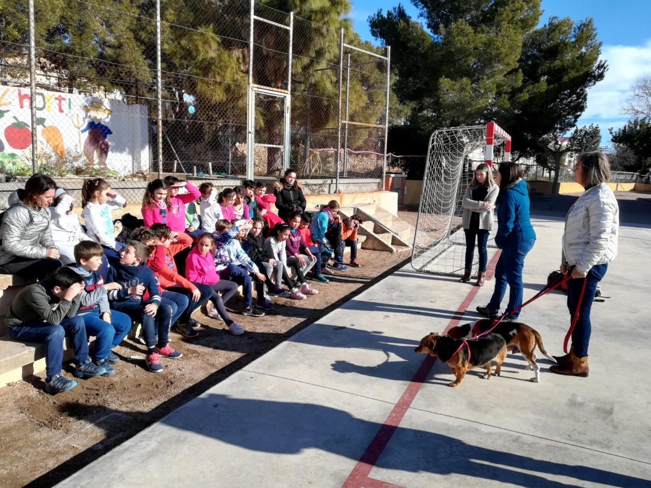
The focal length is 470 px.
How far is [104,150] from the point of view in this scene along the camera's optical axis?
1066 cm

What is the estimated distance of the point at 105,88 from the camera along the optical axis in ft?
35.1

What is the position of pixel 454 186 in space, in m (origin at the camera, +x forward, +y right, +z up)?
(10.28, 2.80, 1.25)

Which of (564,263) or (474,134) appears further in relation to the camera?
(474,134)

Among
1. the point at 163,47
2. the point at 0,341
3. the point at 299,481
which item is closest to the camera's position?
the point at 299,481

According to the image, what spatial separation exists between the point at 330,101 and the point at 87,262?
11.1m

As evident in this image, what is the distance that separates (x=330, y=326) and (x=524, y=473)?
8.64 ft

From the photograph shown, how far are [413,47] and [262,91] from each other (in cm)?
1533

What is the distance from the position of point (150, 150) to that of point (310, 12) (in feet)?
21.9

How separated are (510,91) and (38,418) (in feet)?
78.3

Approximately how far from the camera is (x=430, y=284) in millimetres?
6930

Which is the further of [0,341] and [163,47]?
[163,47]

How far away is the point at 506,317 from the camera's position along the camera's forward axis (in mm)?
4949

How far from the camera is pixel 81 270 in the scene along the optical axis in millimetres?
4078

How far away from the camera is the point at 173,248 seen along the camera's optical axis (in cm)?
570

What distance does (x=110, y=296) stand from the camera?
14.9 feet

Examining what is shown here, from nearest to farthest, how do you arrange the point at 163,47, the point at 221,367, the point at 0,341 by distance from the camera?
the point at 0,341
the point at 221,367
the point at 163,47

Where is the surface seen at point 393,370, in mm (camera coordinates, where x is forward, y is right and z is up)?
(4129, 590, -1098)

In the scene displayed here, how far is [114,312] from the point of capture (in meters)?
4.39

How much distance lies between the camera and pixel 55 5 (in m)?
10.2

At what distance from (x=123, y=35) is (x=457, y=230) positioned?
355 inches

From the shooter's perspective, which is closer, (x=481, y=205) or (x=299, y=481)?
(x=299, y=481)

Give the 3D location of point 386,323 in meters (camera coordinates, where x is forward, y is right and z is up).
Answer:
(5.22, 0.67, -0.88)
